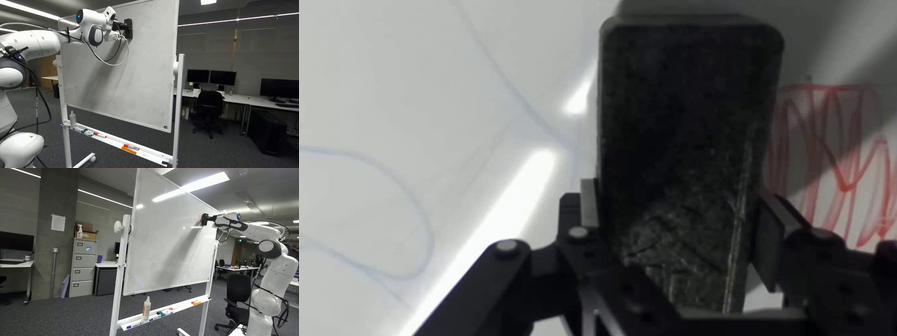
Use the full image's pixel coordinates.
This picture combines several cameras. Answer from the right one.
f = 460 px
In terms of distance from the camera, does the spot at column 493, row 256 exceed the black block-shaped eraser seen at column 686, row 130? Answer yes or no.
no
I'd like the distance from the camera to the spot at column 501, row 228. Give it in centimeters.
20.0 centimeters, roughly.
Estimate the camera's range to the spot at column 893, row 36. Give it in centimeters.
Roughly 14.9 centimeters from the viewpoint.
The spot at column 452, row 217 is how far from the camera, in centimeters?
It's 20.0 centimeters away.
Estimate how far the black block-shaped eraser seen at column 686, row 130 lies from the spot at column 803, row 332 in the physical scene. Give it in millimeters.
63 millimeters or so.
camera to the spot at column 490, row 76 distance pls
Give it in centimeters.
17.0 centimeters.
